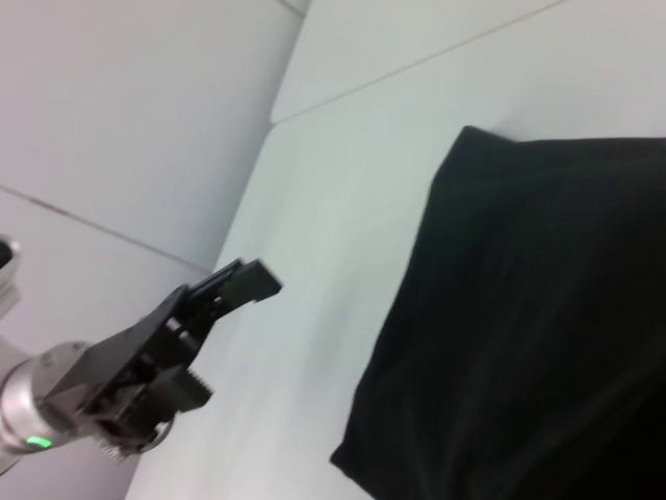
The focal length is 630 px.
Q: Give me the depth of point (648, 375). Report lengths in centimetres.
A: Around 28.5 centimetres.
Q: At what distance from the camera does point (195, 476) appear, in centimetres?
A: Around 62.8 centimetres.
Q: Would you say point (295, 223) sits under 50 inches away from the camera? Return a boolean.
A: True
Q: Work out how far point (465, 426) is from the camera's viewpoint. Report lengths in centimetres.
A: Around 35.6 centimetres.
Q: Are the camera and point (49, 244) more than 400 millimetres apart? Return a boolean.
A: True
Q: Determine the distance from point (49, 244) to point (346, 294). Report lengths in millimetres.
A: Around 442 millimetres.
